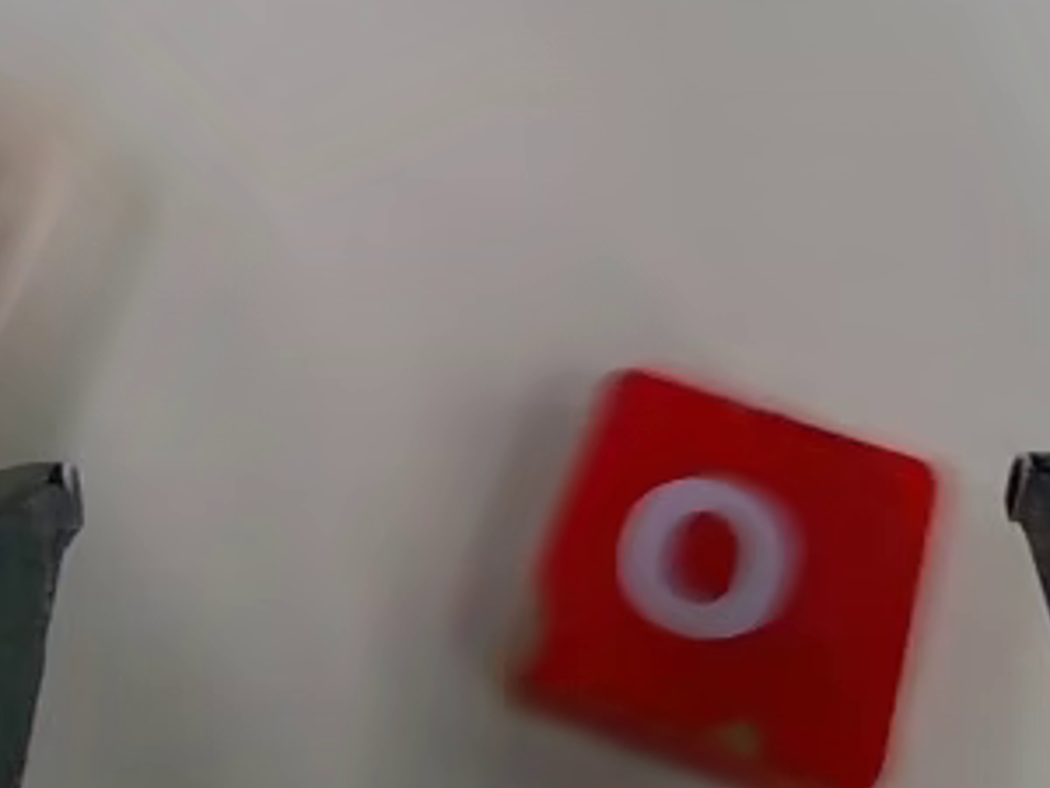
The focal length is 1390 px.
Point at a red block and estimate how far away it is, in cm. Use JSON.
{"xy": [733, 555], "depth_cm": 11.9}
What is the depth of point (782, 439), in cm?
12.3
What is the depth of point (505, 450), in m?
0.138
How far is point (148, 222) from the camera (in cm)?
14.6
